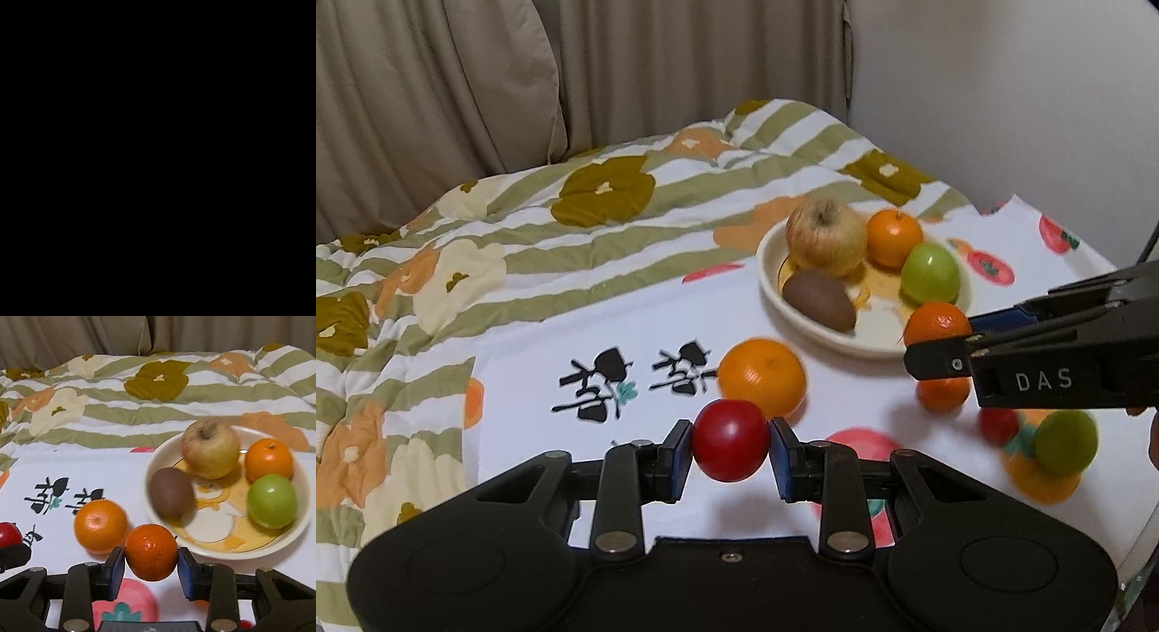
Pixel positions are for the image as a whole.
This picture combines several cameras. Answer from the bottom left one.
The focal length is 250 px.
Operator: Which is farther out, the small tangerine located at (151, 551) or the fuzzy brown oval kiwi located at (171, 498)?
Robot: The fuzzy brown oval kiwi, I'd say.
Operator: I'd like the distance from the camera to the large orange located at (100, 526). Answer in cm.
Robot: Approximately 24.5cm.
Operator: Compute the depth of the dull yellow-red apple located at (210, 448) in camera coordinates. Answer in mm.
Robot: I'd say 264mm.
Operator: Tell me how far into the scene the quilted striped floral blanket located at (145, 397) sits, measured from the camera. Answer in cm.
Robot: 85.1cm or so.
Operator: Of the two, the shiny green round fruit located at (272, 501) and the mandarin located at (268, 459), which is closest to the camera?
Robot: The closer one is the shiny green round fruit.
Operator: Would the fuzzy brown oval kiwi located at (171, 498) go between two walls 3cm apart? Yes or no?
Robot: no
